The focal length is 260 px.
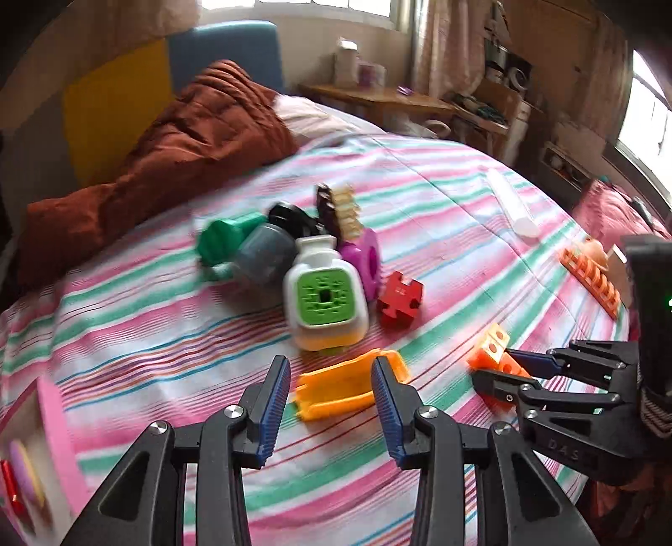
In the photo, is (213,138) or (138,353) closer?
(138,353)

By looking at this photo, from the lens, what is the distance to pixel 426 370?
170mm

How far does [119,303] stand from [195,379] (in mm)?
124

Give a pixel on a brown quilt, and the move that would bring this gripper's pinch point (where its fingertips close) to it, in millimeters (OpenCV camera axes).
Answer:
(168, 147), offset (-216, -230, 124)

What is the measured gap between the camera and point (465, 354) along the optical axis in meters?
0.18

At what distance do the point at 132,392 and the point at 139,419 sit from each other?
0.87 inches

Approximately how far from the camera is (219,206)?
10.89 inches

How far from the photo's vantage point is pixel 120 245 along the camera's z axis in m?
0.23

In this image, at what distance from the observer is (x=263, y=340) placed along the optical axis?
0.590 feet

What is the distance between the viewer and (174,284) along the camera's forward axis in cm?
20.6

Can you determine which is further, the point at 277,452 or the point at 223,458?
the point at 277,452

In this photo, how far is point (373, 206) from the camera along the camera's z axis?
0.945 ft

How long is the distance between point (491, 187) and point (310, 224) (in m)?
0.36

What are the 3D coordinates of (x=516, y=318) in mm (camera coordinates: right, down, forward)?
(177, 23, 198)

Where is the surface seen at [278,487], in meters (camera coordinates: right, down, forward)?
(-0.030, 0.113, 0.117)

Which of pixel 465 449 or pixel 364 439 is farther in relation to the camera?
pixel 364 439

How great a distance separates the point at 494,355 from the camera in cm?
15.2

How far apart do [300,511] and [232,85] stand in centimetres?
56.7

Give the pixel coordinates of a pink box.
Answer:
(46, 441)
